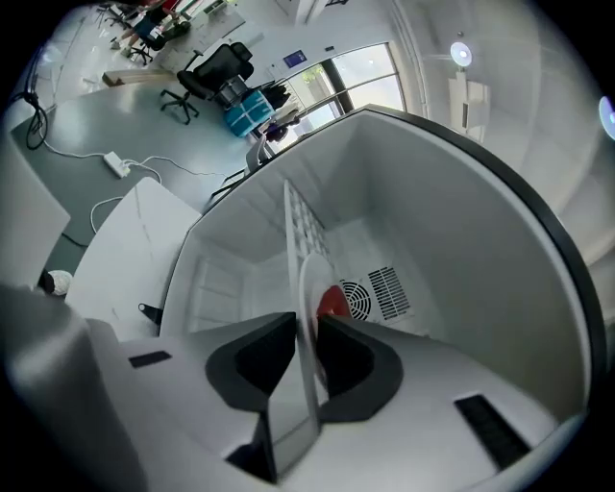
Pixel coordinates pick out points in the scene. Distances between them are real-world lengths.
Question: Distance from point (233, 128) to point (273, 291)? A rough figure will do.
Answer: approximately 343 centimetres

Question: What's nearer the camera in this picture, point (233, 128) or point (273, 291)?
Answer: point (273, 291)

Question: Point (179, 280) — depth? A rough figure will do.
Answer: approximately 21 centimetres

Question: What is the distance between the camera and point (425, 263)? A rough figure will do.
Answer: approximately 17 centimetres

